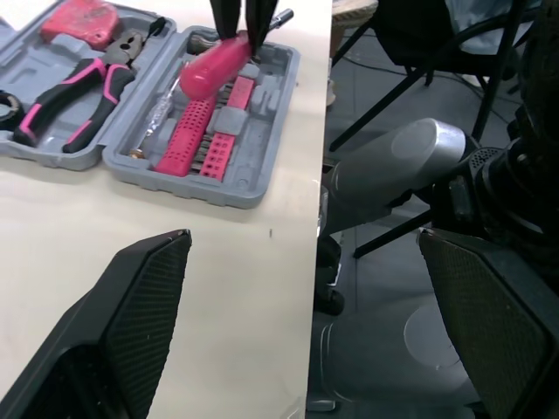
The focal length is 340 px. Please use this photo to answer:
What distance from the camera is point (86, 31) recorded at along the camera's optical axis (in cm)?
31.0

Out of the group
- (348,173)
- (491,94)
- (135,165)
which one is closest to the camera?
(135,165)

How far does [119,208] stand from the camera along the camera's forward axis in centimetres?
23.4

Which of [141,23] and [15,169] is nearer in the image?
[15,169]

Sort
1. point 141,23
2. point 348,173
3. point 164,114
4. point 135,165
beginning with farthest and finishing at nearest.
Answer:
1. point 348,173
2. point 141,23
3. point 164,114
4. point 135,165

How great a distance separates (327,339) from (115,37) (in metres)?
0.374

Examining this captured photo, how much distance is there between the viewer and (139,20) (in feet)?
1.120

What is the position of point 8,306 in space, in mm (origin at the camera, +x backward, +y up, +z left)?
(-192, -56, 155)

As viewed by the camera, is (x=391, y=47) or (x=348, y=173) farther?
(x=391, y=47)

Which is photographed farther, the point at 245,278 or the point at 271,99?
the point at 271,99

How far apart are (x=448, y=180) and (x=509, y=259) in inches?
10.99

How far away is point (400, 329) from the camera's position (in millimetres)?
307

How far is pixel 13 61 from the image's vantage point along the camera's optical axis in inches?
11.21

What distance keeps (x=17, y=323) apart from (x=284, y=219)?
0.171 meters

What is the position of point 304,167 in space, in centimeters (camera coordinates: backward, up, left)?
(-27.9, 3.4, -2.0)

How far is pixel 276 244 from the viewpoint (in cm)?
23.6

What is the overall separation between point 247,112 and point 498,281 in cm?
25.3

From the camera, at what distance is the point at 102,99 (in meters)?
0.268

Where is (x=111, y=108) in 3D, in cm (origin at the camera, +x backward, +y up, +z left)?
(-26.8, 7.9, 13.3)

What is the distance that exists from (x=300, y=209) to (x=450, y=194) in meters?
0.152

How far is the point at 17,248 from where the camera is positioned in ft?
0.689

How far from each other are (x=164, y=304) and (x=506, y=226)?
0.283m

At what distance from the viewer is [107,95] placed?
271mm
